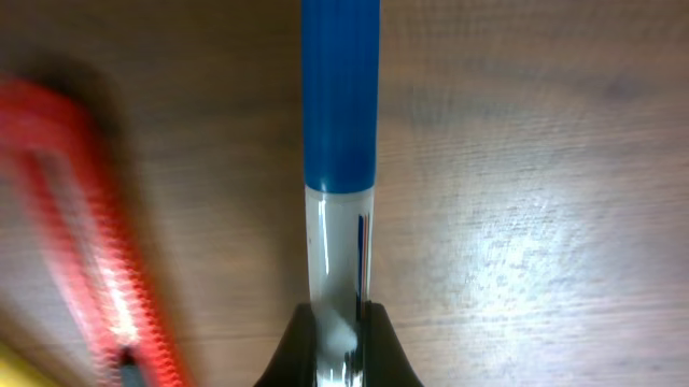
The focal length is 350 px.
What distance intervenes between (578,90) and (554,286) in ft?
0.215

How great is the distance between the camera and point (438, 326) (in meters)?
0.128

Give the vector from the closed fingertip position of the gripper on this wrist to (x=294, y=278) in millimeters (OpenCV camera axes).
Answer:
(-16, -5, 28)

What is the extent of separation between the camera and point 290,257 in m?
0.119

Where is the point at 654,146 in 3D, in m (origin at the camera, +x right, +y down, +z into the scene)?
(0.089, -0.013, 0.099)

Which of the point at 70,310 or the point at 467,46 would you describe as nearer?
the point at 467,46

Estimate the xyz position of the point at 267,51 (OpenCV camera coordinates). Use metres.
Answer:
(-0.020, -0.038, 0.094)

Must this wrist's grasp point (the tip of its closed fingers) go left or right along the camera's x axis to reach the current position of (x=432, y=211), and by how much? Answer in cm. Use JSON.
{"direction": "right", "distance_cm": 2.9}

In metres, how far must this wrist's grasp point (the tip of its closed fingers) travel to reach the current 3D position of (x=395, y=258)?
0.032

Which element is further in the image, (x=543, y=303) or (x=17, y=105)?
(x=543, y=303)

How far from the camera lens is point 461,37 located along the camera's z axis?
9.0 cm

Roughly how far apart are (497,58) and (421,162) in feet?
0.112

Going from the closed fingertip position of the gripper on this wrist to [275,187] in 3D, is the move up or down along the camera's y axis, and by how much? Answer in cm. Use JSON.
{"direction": "up", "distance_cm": 3.6}

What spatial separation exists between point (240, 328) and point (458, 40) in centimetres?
12.2

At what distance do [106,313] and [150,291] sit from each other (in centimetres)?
1.7

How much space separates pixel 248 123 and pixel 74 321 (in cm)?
11.0

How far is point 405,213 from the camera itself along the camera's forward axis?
0.111m

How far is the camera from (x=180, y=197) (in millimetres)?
112

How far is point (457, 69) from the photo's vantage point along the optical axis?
0.093 meters

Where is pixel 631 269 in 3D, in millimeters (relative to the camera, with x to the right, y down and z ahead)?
(97, 26, 115)

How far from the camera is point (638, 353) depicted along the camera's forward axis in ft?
0.423

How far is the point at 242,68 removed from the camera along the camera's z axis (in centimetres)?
9.6

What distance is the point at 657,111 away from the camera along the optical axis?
9.5 centimetres

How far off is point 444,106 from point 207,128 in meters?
0.068

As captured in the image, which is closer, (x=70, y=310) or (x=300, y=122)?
(x=300, y=122)
